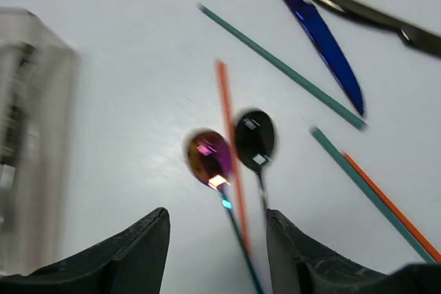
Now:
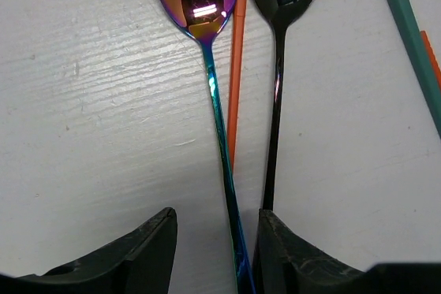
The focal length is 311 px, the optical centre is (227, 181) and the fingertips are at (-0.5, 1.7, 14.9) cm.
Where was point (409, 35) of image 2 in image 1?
[338, 159]
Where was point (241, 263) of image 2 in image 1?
out of view
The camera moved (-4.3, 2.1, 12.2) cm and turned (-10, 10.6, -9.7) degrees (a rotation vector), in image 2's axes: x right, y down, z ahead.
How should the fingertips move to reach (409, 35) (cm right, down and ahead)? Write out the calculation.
Same point in image 1: (338, 159)
Lens distortion: small
With the camera's turn undone = (338, 159) rotated by (10, -10.6, 9.7) degrees = (285, 120)
Parallax in x = 285 - 409 = -124 px
Pixels from centre = 285 - 227 = 58 px
Depth = (focal length * move right - pixels from centre * move ahead) / parallax = (311 * (-4.3) - 58 * 12.2) / (-124) = (-1337.3 - 707.6) / (-124) = -2044.9 / (-124) = 16.5 cm
Right of the camera ≈ 9.8 cm
Down from the camera ≈ -7.8 cm
From the fingertips = (right, down, depth) - fingertips = (9.8, -7.8, 16.5) - (-0.5, 1.7, 14.9) = (10.3, -9.5, 1.6) cm
Between the fingers? no
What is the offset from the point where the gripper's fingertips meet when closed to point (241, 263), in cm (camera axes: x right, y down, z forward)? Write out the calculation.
Same point in image 1: out of view, so can't triangulate
Depth ≈ 17.1 cm
Right of the camera = (x - centre x) * depth / focal length = (241 - 227) * 17.1 / 311 = 0.8 cm
Down from the camera = (y - centre y) * depth / focal length = (263 - 181) * 17.1 / 311 = 4.5 cm
From the fingertips = (right, down, depth) - fingertips = (0.8, 4.5, 17.1) - (-0.5, 1.7, 14.9) = (1.3, 2.8, 2.2) cm
Between the fingers? no
